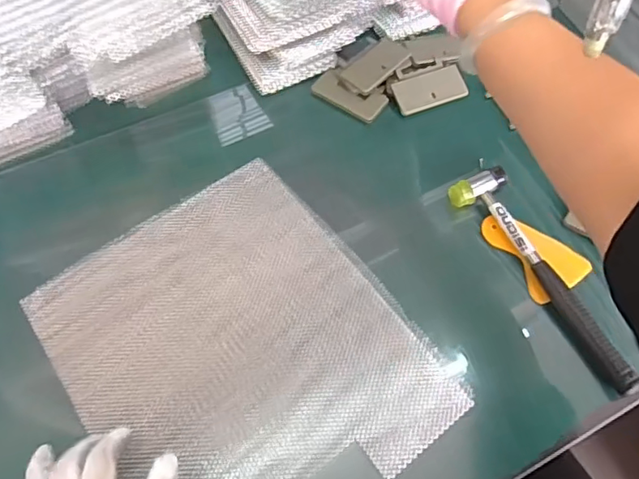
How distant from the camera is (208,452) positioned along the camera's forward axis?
18.54 inches

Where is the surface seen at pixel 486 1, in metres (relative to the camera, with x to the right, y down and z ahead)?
(0.127, -0.181, 0.410)

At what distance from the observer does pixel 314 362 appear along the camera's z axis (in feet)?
1.661

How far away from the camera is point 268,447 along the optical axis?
47.4 cm

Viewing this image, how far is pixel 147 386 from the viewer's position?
0.499 m

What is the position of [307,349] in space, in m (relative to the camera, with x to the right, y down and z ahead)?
(-0.011, 0.099, 0.511)

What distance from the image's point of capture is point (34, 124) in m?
0.616

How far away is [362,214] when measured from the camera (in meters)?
0.794

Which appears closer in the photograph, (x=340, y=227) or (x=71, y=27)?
(x=71, y=27)

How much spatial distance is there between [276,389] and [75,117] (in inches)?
15.27

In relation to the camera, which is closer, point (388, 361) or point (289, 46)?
point (388, 361)

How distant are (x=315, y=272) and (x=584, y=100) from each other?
0.283 metres

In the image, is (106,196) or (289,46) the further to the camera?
(106,196)

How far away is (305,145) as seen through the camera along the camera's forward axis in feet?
2.581

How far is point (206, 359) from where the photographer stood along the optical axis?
513mm

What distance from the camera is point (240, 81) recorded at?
0.714m

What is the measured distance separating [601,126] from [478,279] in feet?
1.262

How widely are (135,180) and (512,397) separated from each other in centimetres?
55.2

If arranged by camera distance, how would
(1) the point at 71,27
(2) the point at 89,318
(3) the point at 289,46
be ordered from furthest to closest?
(3) the point at 289,46 → (2) the point at 89,318 → (1) the point at 71,27

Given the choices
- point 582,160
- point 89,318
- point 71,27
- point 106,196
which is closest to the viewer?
point 582,160

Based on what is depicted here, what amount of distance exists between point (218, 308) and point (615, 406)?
367 millimetres

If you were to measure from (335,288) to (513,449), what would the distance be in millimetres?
315

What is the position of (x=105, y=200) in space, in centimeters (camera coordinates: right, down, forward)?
(-27.8, -5.2, 72.4)
